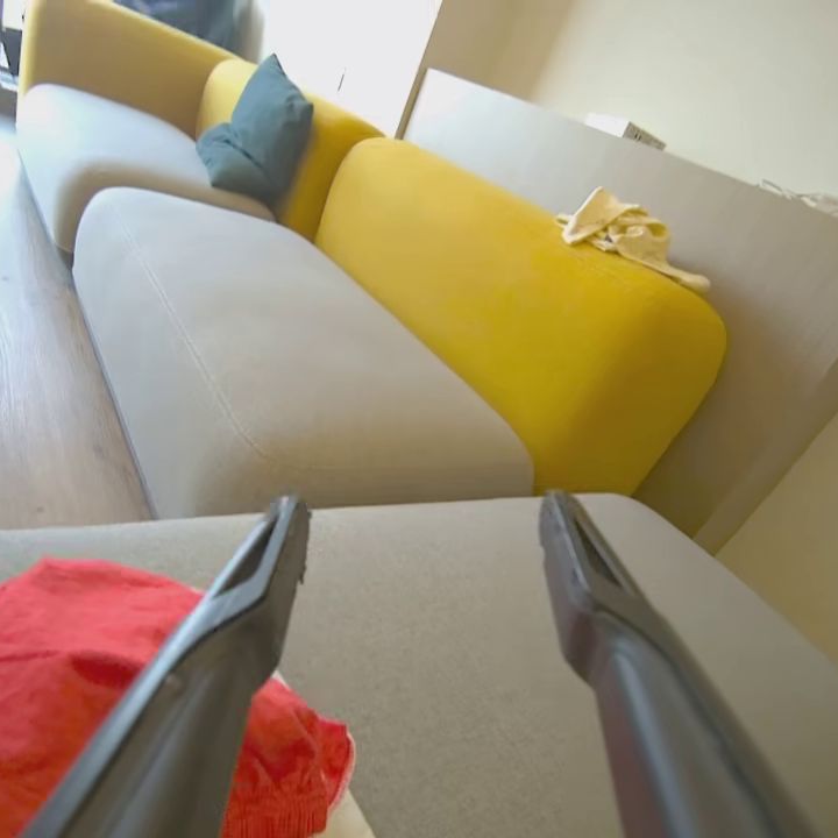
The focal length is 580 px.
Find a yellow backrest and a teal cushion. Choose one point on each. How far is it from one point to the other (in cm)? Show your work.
Yellow backrest: at (566, 329), depth ≈ 95.7 cm
Teal cushion: at (250, 149), depth ≈ 159.7 cm
Difference in the image plane ≈ 93.3 cm
Depth difference = 159.7 - 95.7 = 64.0 cm
Total distance = √(difference in the image plane² + depth difference²) = √(93.3² + 64.0²) = 113.1 cm
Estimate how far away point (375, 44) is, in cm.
195.8
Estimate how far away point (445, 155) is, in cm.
163.6
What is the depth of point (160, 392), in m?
0.861
